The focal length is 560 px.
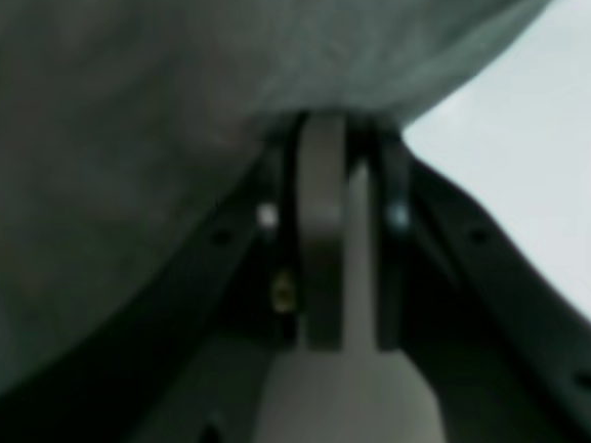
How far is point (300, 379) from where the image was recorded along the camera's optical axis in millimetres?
134

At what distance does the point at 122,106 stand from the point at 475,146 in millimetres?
88

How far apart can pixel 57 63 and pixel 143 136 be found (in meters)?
0.031

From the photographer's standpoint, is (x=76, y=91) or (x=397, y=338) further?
(x=76, y=91)

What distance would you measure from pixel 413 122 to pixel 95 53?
83mm

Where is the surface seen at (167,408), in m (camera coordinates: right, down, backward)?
(-0.013, 0.019, -0.059)

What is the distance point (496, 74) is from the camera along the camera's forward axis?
125mm

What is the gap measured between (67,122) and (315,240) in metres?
0.088

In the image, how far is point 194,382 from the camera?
0.215 ft

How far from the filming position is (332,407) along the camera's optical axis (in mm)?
131

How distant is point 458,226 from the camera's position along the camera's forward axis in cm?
8.1

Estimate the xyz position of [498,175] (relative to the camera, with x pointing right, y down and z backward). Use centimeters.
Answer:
(4.7, -1.1, -12.6)

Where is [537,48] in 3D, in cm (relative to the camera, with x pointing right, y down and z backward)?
(5.6, -4.0, -12.4)

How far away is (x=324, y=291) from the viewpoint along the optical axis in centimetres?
9.9

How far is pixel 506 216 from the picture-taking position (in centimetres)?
12.4

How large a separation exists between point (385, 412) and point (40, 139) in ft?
0.361

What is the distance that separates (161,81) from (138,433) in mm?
104

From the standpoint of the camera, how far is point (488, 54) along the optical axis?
0.122m

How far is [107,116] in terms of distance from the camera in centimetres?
14.6
